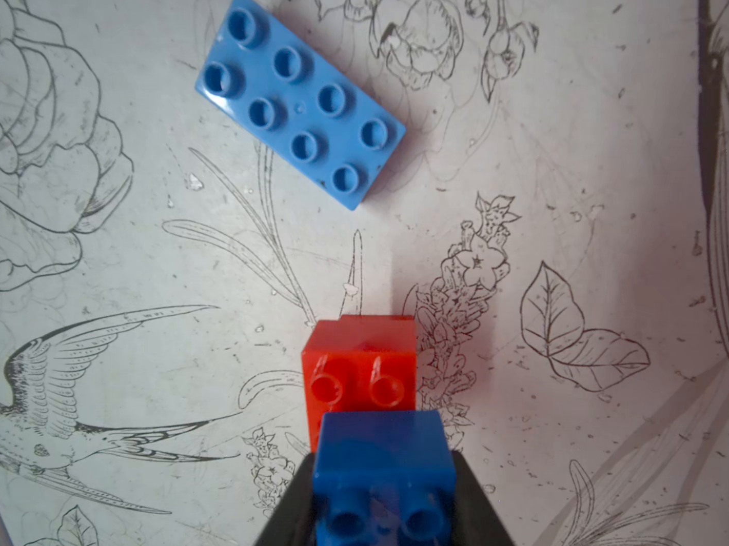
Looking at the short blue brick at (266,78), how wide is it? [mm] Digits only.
31
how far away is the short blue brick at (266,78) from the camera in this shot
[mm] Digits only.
110
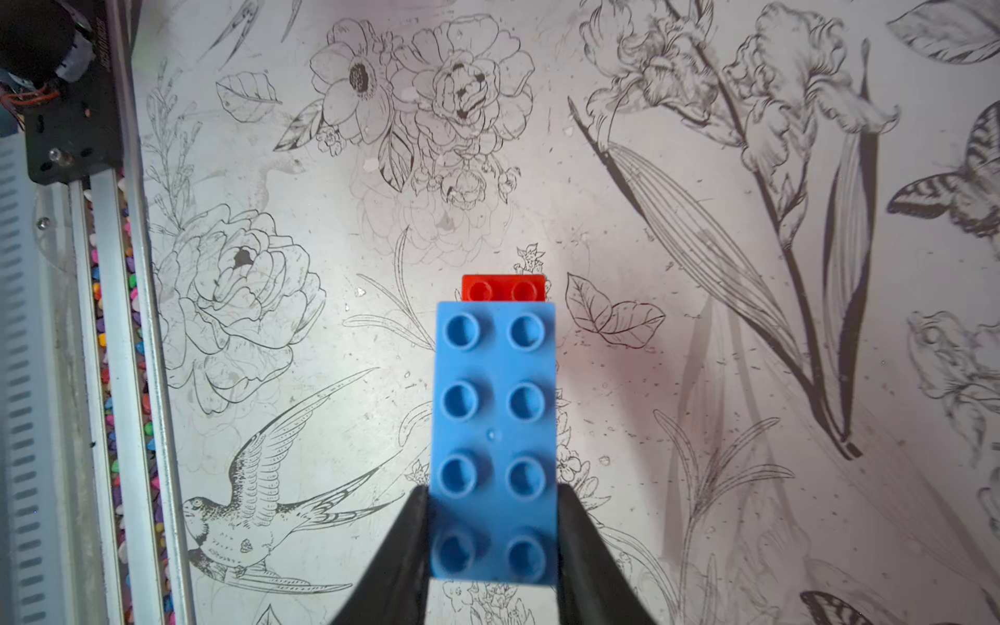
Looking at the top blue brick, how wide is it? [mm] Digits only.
31
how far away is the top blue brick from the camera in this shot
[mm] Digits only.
90
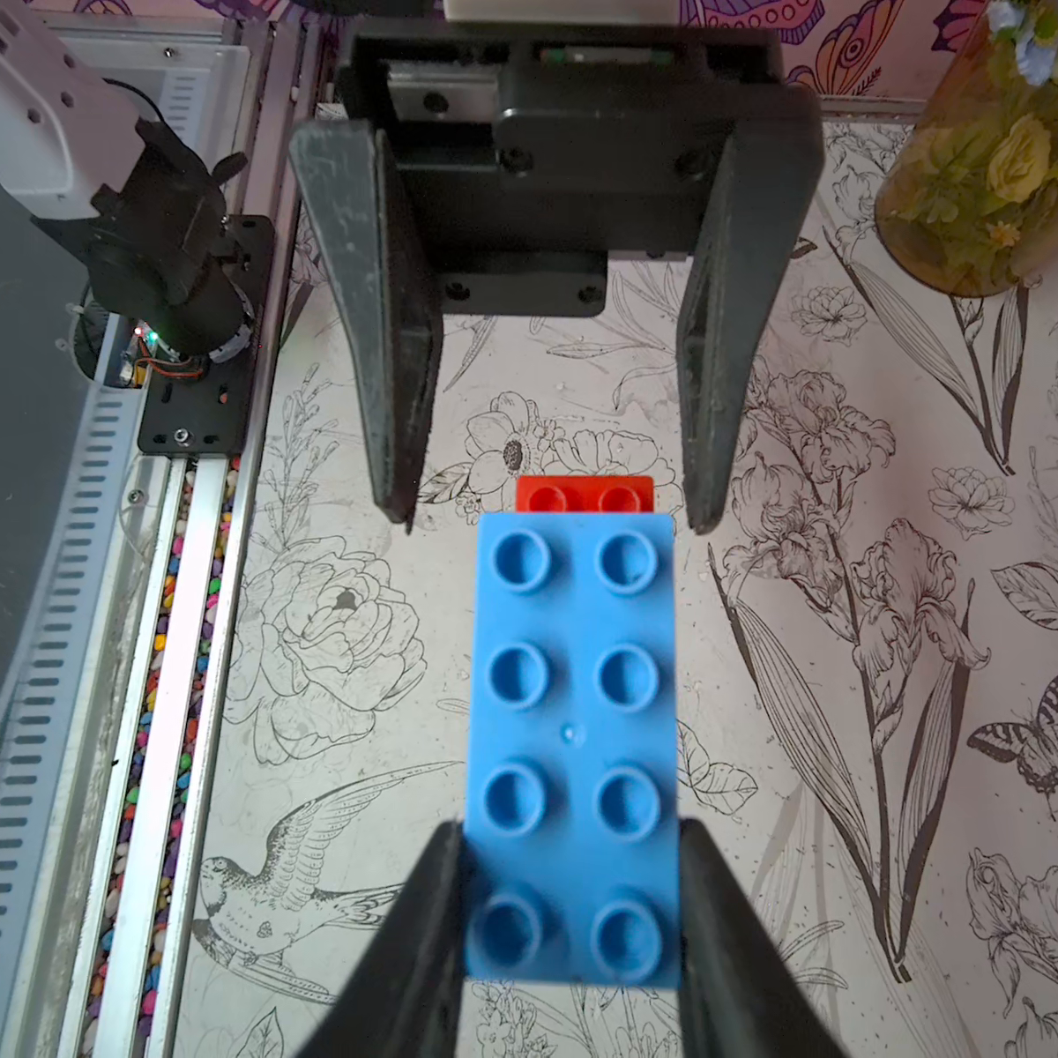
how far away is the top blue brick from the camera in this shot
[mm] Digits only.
88
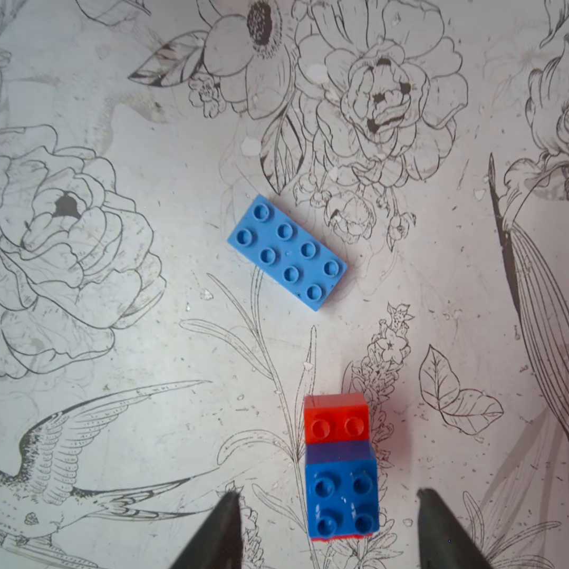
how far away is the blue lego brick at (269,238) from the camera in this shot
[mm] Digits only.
201
